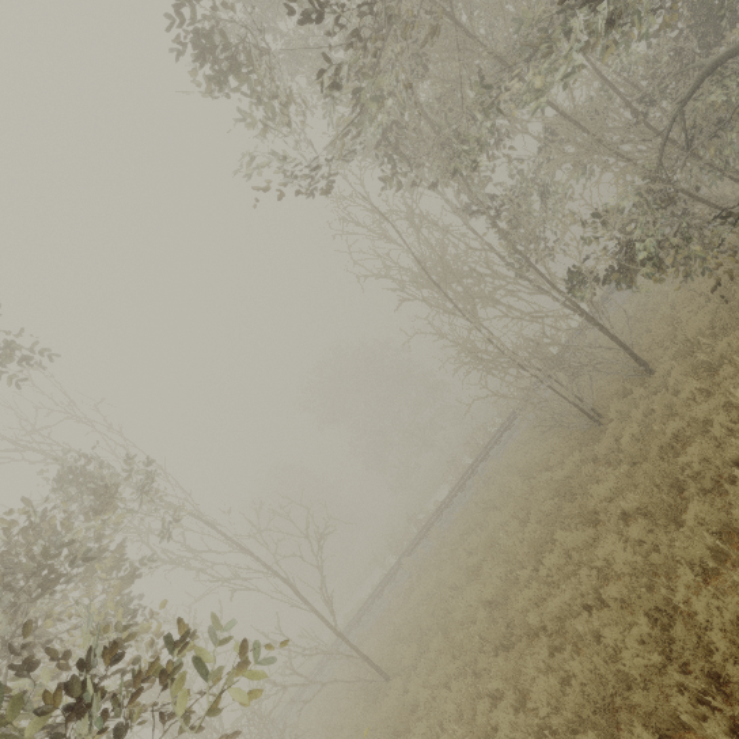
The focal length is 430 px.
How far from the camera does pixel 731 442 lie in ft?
21.7

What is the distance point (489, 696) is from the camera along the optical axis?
812 centimetres

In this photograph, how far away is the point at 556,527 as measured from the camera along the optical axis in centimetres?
1024

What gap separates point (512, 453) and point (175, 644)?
17.5 meters

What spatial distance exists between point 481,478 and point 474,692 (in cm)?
1263

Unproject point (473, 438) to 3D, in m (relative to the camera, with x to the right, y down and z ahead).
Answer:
(6.55, 4.35, 26.60)

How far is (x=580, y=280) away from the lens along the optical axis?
10.6 m

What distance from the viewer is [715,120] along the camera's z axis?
9535 mm

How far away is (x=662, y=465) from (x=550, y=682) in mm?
4223

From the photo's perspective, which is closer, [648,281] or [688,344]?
[688,344]

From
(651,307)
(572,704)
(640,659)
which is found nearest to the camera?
(640,659)

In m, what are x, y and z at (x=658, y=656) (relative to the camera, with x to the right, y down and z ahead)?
(3.44, 3.43, 4.85)

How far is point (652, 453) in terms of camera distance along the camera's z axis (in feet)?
26.1

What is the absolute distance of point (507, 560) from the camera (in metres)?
11.3

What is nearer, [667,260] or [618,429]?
[667,260]

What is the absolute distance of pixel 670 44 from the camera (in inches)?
414

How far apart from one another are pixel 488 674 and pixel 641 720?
491 centimetres

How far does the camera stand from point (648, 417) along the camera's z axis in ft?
32.4

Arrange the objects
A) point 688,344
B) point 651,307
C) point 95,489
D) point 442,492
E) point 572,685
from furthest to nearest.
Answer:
point 442,492 → point 651,307 → point 688,344 → point 95,489 → point 572,685

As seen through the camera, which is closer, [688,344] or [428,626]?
[688,344]

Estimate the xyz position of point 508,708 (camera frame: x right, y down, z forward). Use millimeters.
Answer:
(2280, 5536, 6730)

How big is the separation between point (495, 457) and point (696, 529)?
49.4ft
